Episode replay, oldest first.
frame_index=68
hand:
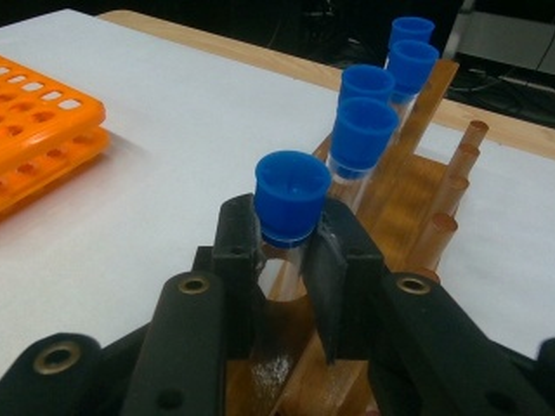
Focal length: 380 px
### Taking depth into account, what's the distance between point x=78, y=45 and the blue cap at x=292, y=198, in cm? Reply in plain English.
49.1 cm

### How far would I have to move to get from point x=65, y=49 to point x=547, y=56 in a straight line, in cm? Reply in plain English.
Around 157.4 cm, point to point.

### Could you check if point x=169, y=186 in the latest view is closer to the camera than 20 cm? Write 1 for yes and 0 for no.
0

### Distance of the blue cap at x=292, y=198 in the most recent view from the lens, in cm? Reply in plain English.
6.9 cm from the camera.

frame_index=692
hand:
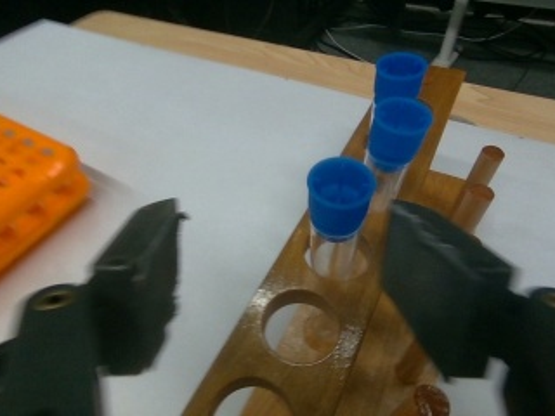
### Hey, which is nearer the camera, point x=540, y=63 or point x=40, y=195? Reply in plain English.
Point x=40, y=195 is closer.

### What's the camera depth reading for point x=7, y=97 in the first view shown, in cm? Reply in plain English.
That's 25.7 cm.

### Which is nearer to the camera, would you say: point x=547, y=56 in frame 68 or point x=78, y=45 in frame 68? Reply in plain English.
I'd say point x=78, y=45 in frame 68.

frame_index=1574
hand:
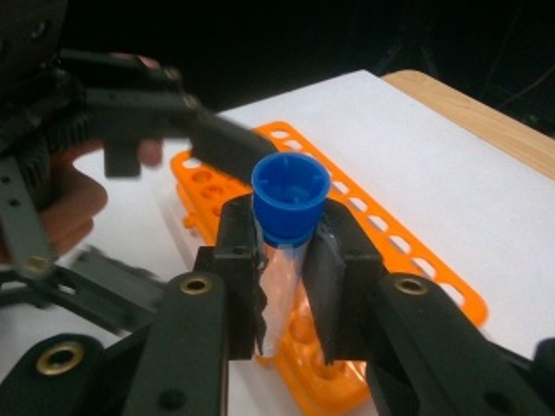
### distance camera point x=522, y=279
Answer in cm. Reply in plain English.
30.5 cm or so.

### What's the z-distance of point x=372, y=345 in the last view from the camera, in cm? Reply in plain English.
The camera is 7.3 cm from point x=372, y=345 in the last view.

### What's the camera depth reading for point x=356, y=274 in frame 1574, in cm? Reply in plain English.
It's 7.1 cm away.

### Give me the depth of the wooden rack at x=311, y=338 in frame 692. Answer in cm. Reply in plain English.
18.2 cm.

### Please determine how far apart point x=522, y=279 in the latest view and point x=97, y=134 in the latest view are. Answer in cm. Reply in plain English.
Around 31.6 cm.

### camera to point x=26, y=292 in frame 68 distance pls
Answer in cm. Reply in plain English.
19.4 cm from the camera.

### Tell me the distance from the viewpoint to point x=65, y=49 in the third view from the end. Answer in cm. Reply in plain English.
Its depth is about 43.2 cm.

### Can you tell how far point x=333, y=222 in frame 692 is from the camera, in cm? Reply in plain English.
It's roughly 9.8 cm from the lens.

